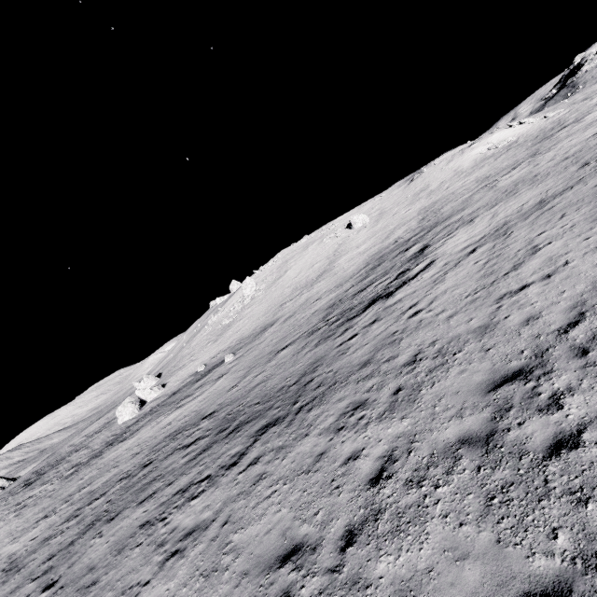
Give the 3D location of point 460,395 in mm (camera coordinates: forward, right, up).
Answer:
(6871, 3725, -2244)

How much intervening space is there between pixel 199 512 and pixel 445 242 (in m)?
19.7

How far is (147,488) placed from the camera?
43.9ft

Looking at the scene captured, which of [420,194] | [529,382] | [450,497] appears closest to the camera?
[450,497]

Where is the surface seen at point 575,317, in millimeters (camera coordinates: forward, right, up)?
(6910, 6403, -443)

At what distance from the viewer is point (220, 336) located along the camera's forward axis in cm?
4753

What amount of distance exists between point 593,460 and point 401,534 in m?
3.02

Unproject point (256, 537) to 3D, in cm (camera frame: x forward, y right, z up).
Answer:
(676, -96, -542)

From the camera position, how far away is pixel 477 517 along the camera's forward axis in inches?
175

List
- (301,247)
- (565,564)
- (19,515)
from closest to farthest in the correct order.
(565,564), (19,515), (301,247)

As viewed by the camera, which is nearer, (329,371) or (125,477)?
(329,371)

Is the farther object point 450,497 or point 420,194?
point 420,194

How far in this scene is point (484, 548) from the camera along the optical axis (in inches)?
159

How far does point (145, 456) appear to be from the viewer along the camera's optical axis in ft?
59.6

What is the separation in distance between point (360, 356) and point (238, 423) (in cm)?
648

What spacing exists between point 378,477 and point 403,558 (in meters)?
1.68

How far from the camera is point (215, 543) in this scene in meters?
7.41

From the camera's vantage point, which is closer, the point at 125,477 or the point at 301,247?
the point at 125,477

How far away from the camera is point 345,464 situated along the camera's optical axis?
7.14m

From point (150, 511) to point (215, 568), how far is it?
6.05 meters

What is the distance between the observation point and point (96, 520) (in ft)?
45.1

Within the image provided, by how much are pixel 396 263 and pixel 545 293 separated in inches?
594

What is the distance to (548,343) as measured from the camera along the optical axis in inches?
263
